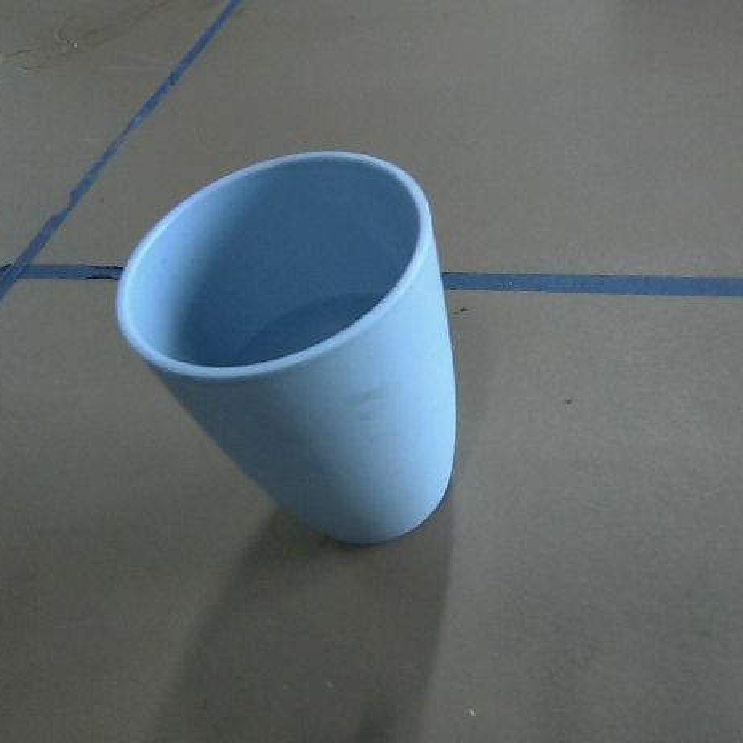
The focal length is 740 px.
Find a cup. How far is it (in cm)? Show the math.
Location: (282, 300)
Opposite edges: (204, 188), (450, 463)
Apparent size = √((450 − 204)² + (463 − 188)²) = 369 px
Real size ≈ 10.9 cm
Depth = focal length × real size / apparent size = 740 × 10.9 / 369 = 21.9 cm
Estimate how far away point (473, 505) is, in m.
0.25
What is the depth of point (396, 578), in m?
0.23
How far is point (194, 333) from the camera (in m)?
0.21
